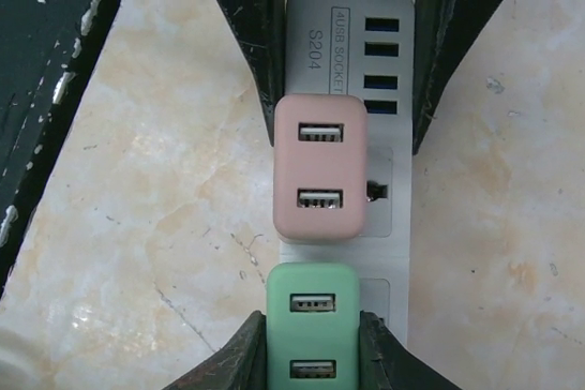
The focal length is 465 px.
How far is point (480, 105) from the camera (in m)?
0.204
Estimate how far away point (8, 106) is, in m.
0.196
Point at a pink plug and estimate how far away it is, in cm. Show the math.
Pixel: (319, 166)
Endpoints: (319, 94), (319, 240)
Size in pixels = 240 - 94 = 146 px
Actual size: about 4.0 cm
Depth = focal length * actual size / size in pixels = 465 * 4.0 / 146 = 12.7 cm
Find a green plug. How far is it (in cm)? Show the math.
Pixel: (311, 354)
Endpoints: (266, 335), (358, 335)
Size in pixels = 358 - 266 = 92 px
Actual size: about 2.5 cm
Depth = focal length * actual size / size in pixels = 465 * 2.5 / 92 = 12.6 cm
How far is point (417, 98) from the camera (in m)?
0.165
